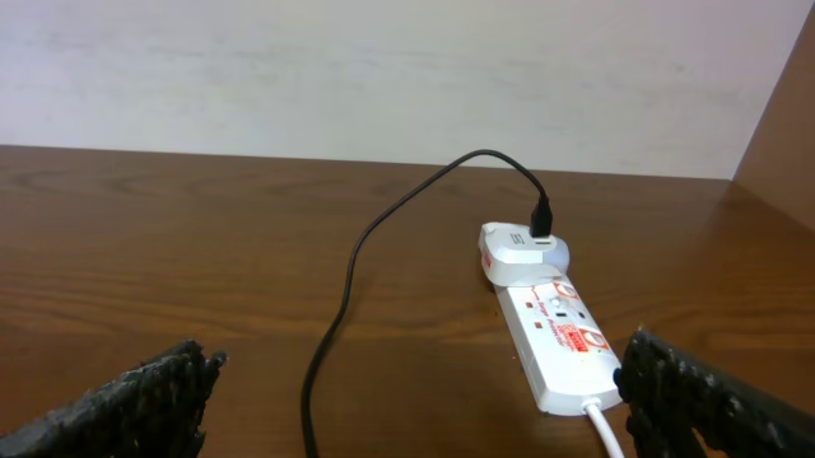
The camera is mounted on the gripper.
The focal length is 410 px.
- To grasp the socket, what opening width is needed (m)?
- 0.065 m
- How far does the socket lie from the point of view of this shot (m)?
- 0.289 m
